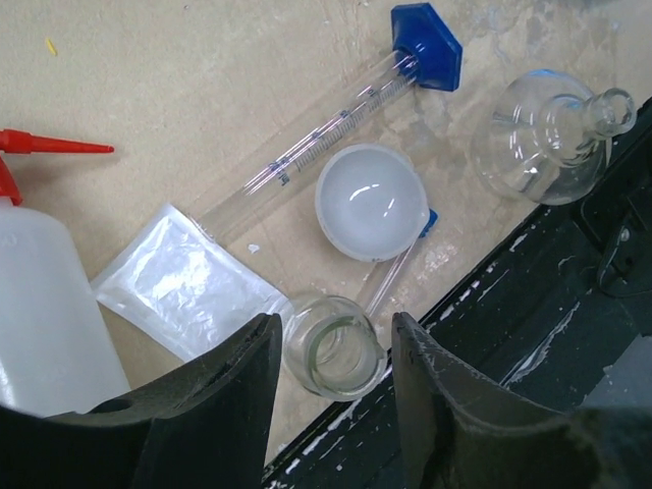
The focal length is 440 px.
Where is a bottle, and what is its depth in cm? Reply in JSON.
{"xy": [541, 138], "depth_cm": 23.6}
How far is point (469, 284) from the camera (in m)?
0.280
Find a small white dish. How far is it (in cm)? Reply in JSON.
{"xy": [371, 194], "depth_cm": 25.1}
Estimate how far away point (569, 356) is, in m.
0.290
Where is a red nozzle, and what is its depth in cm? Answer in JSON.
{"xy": [10, 142], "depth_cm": 19.1}
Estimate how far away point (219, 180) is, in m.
0.241
